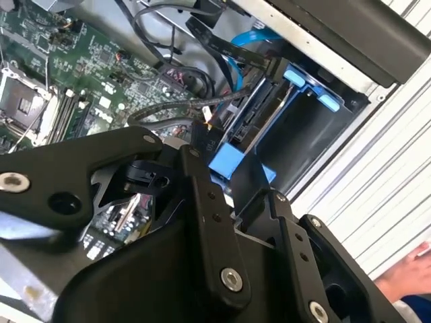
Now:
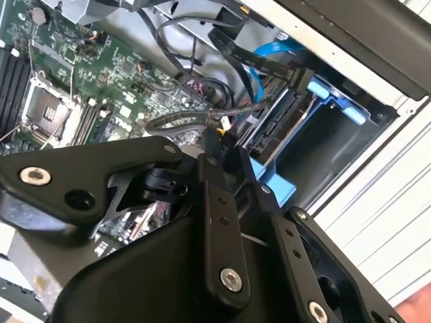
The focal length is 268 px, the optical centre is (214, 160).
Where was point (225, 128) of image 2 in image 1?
[207, 118]
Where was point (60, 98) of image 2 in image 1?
[36, 89]
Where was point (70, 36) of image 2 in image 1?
[42, 23]
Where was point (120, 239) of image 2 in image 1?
[105, 231]
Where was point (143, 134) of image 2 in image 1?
[123, 125]
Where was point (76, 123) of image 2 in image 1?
[54, 115]
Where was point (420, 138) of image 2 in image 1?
[393, 123]
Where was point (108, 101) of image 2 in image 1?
[86, 92]
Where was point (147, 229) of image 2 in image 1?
[133, 220]
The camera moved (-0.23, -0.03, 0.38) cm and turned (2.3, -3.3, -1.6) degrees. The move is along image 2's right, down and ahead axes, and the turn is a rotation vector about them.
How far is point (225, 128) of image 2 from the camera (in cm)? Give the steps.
Same point in image 1: (207, 118)
Lens distortion: small
Corrected for the turn = (207, 118) rotated by (-2.3, 3.3, 1.6) degrees = (223, 129)
Shift in x = 223 - 225 = -2 px, too small to triangulate
Depth by eye ≈ 29.7 cm
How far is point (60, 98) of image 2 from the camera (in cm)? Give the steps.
Same point in image 1: (36, 89)
Lens distortion: small
Corrected for the turn = (36, 89) rotated by (-2.3, 3.3, 1.6) degrees = (61, 98)
Shift in x = 61 - 60 = 1 px, too small to triangulate
Depth by eye ≈ 36.7 cm
